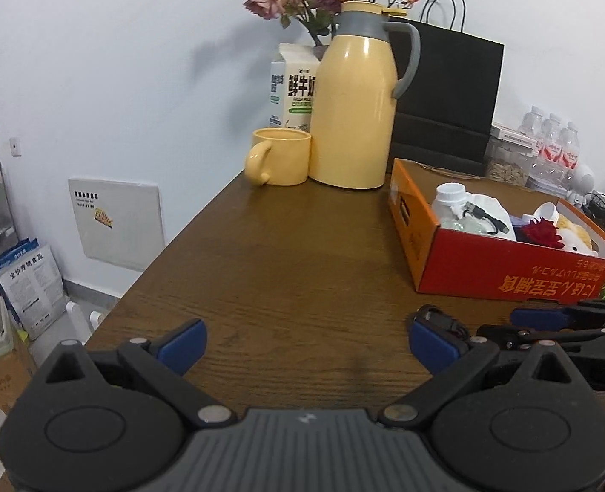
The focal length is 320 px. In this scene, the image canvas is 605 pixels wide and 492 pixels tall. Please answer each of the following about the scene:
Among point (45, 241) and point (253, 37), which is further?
point (45, 241)

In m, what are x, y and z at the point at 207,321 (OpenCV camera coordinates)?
(-0.075, 0.059, 0.238)

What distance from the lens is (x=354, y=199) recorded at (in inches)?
18.82

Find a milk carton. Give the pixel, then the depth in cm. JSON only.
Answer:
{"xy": [293, 86], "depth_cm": 51.8}

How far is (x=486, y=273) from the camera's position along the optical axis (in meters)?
0.264

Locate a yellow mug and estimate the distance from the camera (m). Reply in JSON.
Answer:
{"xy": [281, 163], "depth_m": 0.479}

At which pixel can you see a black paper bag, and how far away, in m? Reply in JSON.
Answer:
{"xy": [451, 99], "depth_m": 0.537}

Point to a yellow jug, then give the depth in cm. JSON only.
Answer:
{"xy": [357, 103], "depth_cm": 44.4}

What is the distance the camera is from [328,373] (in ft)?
0.675

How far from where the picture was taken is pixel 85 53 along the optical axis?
679mm

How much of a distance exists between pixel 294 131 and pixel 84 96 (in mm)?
767

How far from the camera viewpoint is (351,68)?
421 mm

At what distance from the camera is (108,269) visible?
3.546 feet

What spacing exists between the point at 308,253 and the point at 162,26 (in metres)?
0.761

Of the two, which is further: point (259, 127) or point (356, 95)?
point (259, 127)

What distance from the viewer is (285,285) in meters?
0.287

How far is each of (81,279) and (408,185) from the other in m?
1.375

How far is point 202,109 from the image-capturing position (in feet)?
2.423

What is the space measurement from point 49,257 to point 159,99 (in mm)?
899

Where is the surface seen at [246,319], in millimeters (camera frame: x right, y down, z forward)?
(-44, 58, 245)

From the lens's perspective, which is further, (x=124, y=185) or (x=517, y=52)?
(x=124, y=185)
